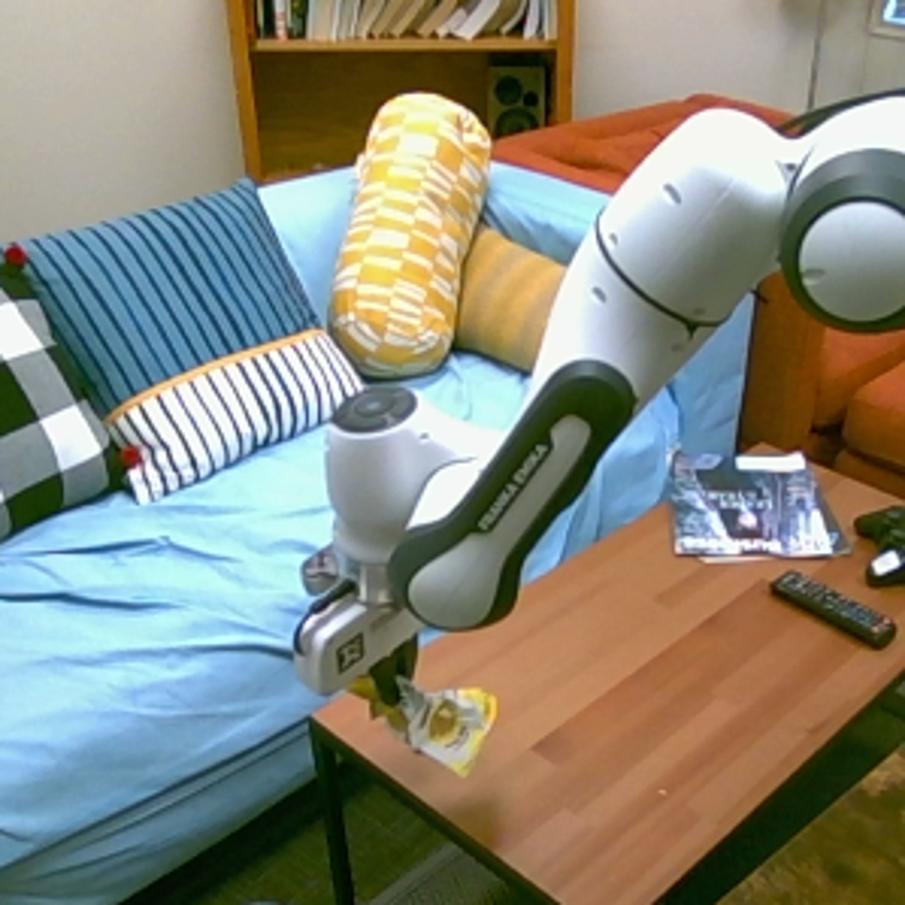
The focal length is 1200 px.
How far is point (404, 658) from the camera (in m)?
1.111
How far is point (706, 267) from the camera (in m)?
0.763
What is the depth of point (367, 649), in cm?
104.3
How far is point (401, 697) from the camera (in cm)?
115.2
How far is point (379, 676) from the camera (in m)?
1.092
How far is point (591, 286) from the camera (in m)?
0.801
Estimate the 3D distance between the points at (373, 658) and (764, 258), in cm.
49.0
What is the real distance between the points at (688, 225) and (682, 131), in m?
0.061
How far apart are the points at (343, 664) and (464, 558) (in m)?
0.217
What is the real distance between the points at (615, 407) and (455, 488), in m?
0.161
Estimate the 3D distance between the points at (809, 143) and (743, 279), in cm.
9.1
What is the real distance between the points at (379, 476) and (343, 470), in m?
0.028
